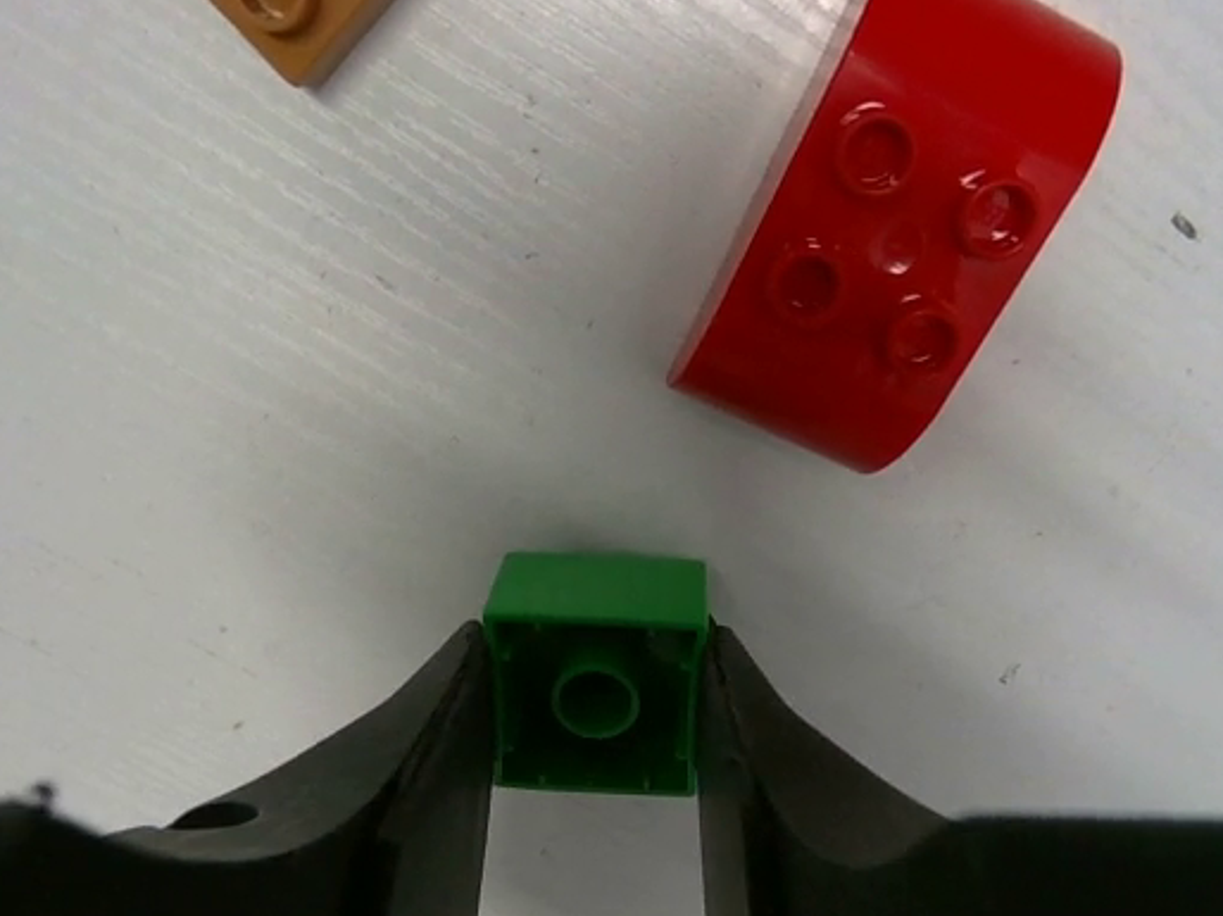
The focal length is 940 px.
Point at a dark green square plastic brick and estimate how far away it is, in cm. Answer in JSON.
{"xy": [596, 636], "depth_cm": 13.7}
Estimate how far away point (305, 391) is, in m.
0.140
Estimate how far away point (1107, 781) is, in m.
0.167
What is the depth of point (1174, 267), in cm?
12.7
